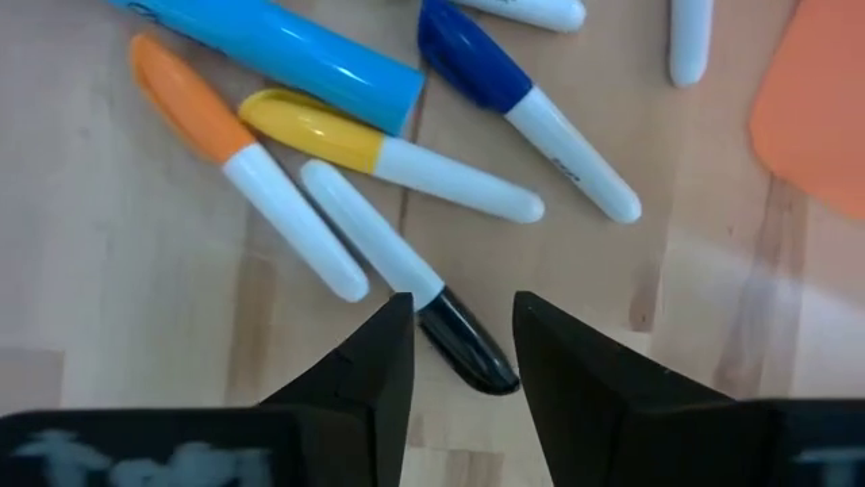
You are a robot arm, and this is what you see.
### Quick check: width of the orange-capped marker near (x=193, y=108) in cm?
1.2 cm

### how long is the thing, the orange-capped marker near (x=193, y=108)
(A) 4.3 cm (B) 8.7 cm (C) 6.1 cm
(B)

### How far from the blue cap near (x=464, y=54) is the white marker near (x=695, y=29)?
(A) 4.3 cm (B) 22.2 cm (C) 7.4 cm (D) 12.8 cm
(C)

### camera to the orange-capped marker near (x=193, y=108) distance pls
(A) 6.6 cm (B) 3.9 cm (C) 11.1 cm
(C)

